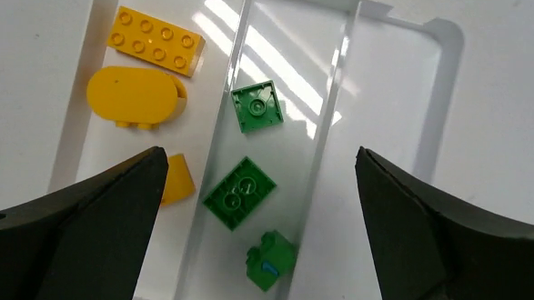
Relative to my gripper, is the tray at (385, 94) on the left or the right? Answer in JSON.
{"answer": "right"}
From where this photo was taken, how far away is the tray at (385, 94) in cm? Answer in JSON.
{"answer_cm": 28.4}
